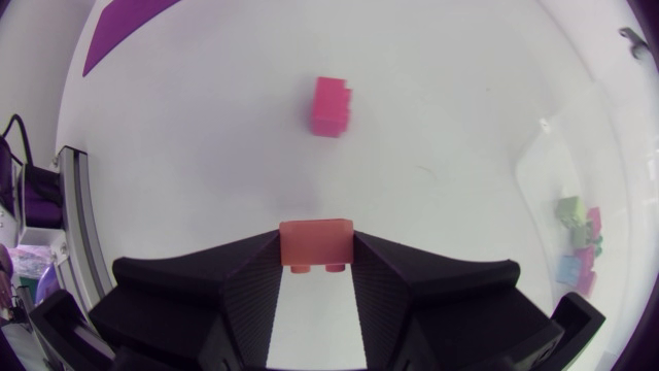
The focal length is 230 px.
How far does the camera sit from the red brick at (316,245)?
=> The depth of the red brick at (316,245) is 9.6 centimeters.
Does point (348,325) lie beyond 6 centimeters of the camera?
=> Yes.
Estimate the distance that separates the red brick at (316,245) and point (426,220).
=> The direct distance between the red brick at (316,245) and point (426,220) works out to 10.0 centimeters.
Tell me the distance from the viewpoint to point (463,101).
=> The camera sees point (463,101) at a depth of 17.7 centimeters.
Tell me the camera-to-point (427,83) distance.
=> Point (427,83) has a depth from the camera of 18.0 centimeters.
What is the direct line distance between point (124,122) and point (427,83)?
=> Taking depth into account, point (124,122) and point (427,83) are 30.2 centimeters apart.
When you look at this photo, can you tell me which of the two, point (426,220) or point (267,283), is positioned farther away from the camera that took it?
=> Given point (426,220) and point (267,283), the farther one from the lens is point (426,220).
